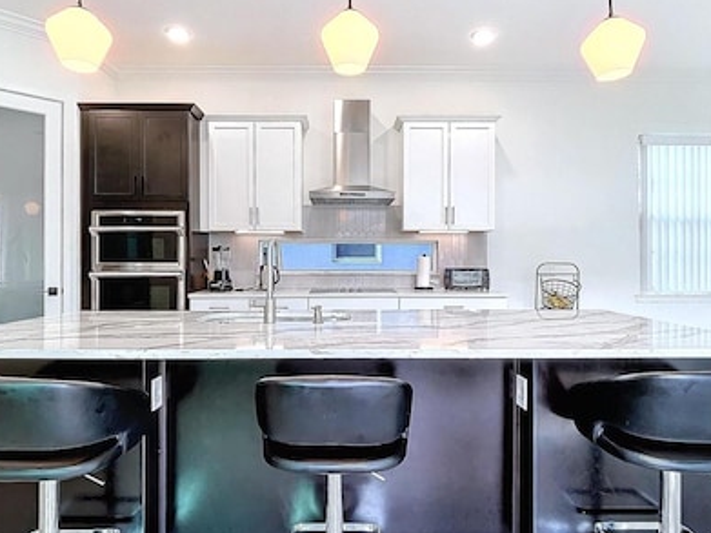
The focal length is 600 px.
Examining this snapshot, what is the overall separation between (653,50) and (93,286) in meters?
5.06

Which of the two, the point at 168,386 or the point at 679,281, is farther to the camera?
the point at 679,281

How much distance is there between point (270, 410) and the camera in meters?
1.73

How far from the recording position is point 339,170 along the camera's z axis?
17.6ft

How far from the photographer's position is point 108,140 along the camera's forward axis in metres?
4.86

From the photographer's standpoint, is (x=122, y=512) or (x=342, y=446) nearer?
(x=342, y=446)

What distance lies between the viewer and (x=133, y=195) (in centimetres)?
489

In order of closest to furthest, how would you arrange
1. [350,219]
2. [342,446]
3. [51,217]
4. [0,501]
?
[342,446] < [0,501] < [51,217] < [350,219]

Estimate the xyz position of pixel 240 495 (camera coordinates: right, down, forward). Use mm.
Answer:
(-457, 911, 2413)

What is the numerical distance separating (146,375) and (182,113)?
3.26 metres

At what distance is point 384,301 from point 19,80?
10.8 ft

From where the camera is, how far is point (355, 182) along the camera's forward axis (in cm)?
537

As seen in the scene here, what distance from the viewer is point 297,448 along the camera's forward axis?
5.99ft

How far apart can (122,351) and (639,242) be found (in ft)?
16.9

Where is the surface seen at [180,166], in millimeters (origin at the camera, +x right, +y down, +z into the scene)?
(-1438, -827, 4915)

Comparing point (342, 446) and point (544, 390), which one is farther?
point (544, 390)

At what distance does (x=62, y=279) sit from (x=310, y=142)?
2427mm

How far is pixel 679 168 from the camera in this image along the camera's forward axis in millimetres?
5675

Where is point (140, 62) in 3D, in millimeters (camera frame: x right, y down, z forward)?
(-1943, -1847, 5378)

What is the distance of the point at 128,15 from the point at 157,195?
1.38m

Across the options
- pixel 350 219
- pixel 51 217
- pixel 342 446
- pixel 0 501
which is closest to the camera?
pixel 342 446

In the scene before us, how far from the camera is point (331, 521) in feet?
6.28

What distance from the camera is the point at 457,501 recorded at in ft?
8.01
